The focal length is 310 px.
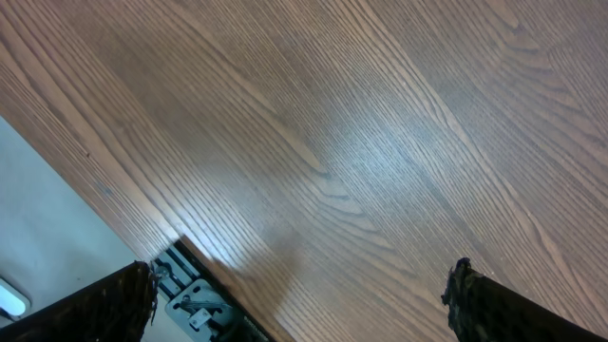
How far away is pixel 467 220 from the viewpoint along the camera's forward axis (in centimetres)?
39.3

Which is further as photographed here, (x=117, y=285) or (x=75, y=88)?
(x=75, y=88)

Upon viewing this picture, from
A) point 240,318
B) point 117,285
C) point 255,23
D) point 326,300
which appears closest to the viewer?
point 117,285

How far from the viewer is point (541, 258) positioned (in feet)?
1.312

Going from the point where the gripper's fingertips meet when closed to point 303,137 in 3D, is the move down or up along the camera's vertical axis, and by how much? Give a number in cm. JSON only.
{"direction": "up", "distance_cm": 7.6}

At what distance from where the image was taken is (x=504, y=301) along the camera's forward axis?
0.072 metres

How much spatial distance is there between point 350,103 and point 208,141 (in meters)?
0.180

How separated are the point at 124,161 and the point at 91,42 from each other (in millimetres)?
148

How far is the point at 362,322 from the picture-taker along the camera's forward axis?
41.7cm

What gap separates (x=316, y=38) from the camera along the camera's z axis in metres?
0.363

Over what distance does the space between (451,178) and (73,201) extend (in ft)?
1.597

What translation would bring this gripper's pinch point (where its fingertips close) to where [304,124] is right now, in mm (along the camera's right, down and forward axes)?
(0, -91, 283)

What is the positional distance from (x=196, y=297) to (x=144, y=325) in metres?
0.326

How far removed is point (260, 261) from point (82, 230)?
0.789 feet

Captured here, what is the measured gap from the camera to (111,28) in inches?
14.38

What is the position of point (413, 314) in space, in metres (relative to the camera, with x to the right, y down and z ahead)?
(0.147, 0.194, 0.414)

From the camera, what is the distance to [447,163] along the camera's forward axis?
383 millimetres

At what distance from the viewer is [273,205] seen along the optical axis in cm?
39.4

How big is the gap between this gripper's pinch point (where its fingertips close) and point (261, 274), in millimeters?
335

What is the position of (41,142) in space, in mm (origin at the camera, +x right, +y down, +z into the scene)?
(-334, -36, 386)

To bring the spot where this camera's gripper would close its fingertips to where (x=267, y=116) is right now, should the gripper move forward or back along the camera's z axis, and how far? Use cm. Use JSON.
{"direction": "forward", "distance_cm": 28.2}

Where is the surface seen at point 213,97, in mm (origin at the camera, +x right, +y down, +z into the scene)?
(-112, -90, 375)

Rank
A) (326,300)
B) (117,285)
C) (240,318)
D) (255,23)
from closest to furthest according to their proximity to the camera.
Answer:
1. (117,285)
2. (255,23)
3. (240,318)
4. (326,300)

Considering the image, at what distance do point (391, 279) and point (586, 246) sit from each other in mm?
255

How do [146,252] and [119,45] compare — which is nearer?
[119,45]

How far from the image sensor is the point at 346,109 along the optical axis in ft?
1.230

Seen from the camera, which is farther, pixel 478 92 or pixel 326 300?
pixel 326 300
